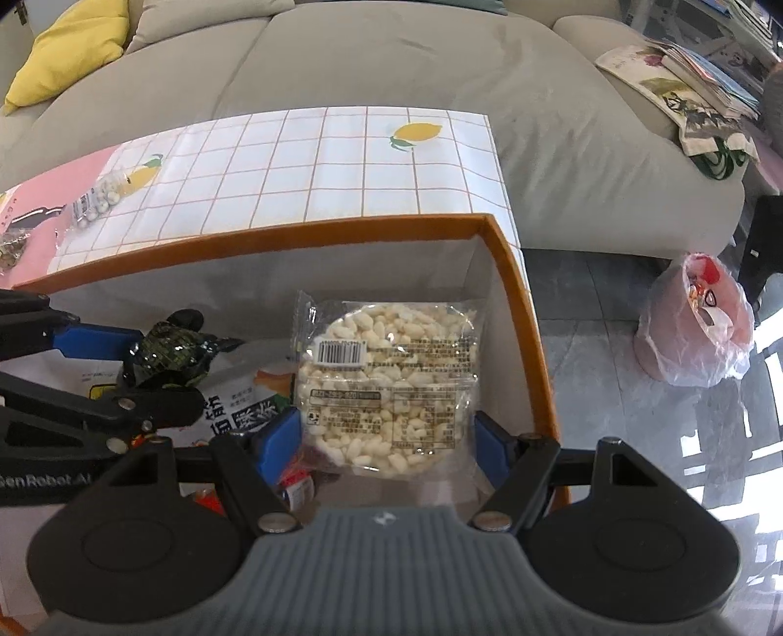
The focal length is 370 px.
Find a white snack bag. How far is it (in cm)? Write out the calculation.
Position in the image: (387, 378)
Opposite edges: (296, 383), (474, 391)
Span in the image = sqrt((474 - 296)^2 + (391 - 383)^2) = 178 px
True span: about 6.9 cm
Depth = focal length * true span / span in the image = 370 * 6.9 / 178 = 14.3 cm
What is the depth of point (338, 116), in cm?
37.2
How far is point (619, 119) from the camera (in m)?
0.44
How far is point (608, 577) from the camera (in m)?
0.04
